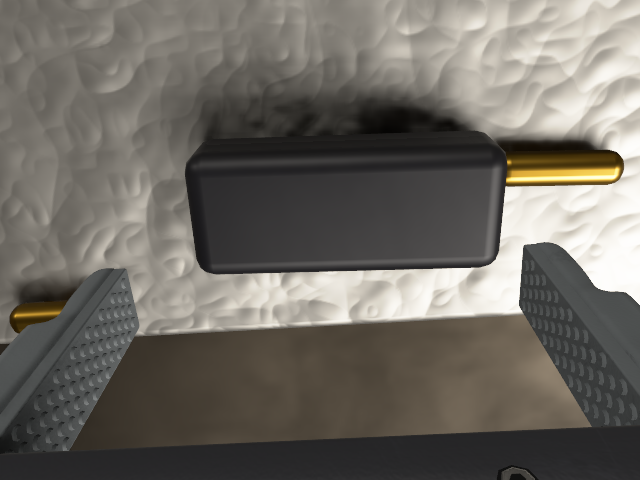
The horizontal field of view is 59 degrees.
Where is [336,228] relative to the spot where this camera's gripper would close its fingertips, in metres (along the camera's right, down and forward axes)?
(0.005, -0.018, 0.049)

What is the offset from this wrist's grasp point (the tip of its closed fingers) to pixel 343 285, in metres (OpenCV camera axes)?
(0.010, 0.008, 0.098)

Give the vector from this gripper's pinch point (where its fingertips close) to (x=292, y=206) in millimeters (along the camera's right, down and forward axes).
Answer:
(-11, -26, 46)

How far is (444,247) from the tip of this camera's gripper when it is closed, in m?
0.070

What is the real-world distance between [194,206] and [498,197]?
0.368 feet

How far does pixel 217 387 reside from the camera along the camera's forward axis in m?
0.303

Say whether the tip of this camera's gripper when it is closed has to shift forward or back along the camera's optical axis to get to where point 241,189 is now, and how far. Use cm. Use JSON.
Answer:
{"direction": "forward", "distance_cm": 4.3}

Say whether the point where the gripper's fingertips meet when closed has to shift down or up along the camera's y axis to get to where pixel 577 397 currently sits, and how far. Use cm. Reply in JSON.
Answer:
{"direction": "down", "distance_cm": 2.1}

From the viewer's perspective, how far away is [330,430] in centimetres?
31.4

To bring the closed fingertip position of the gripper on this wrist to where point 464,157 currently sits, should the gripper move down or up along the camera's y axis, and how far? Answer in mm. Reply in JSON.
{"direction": "up", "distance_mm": 43}

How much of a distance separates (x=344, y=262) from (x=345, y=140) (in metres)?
0.047

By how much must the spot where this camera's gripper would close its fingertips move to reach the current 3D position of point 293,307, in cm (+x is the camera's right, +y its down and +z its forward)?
(-1.4, 1.8, 10.4)

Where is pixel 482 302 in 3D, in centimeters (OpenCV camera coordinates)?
(7.6, 2.9, 26.4)

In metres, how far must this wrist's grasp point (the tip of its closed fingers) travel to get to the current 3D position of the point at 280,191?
0.056

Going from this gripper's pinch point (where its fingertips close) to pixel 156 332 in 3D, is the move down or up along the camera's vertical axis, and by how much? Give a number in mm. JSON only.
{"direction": "down", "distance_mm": 31}

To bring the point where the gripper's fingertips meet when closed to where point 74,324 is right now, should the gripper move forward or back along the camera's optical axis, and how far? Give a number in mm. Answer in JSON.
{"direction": "back", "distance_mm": 29}

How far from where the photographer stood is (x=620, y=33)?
21.6cm

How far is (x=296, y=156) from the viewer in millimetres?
205

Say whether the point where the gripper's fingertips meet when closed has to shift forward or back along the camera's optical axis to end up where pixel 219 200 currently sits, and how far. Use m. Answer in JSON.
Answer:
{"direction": "forward", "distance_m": 0.045}

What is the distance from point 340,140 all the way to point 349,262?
0.047m
